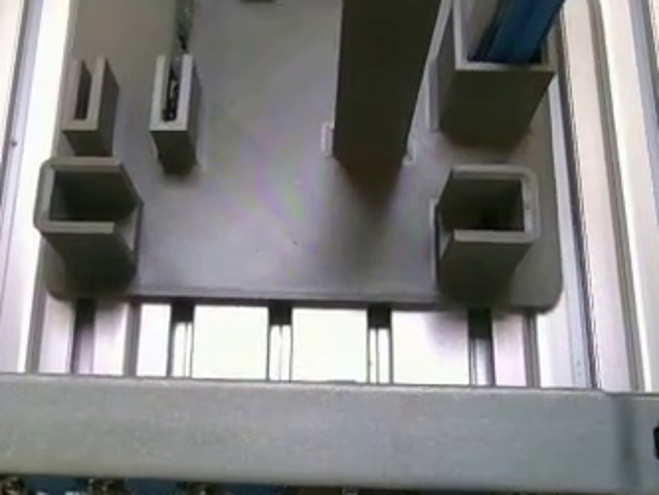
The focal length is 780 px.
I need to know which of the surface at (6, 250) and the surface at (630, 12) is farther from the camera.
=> surface at (630, 12)
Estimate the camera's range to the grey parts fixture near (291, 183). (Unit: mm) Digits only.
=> 329
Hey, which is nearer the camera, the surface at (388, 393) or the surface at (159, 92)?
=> surface at (388, 393)
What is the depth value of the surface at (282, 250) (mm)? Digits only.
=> 317
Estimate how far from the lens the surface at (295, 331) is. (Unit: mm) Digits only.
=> 309
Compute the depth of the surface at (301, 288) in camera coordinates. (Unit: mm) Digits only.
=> 311
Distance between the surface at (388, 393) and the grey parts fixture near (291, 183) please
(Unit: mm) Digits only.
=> 211
